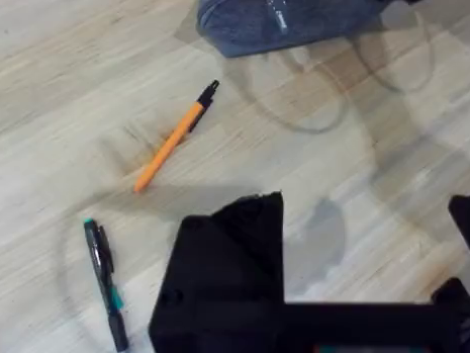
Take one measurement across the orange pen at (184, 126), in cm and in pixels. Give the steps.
Actual size ≈ 14.6 cm
Endpoints: (136, 191), (218, 82)
Size in the image = √((218 - 136)² + (191 - 82)²) = 136 px
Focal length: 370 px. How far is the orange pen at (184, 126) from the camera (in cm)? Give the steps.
Depth = focal length · actual size / size in the image = 370 · 14.6 / 136 = 39.7 cm
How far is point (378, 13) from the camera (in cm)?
47.4
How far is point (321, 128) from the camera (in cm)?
44.4
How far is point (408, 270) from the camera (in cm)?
45.5
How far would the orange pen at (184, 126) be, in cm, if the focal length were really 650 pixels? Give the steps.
Depth = focal length · actual size / size in the image = 650 · 14.6 / 136 = 69.8 cm
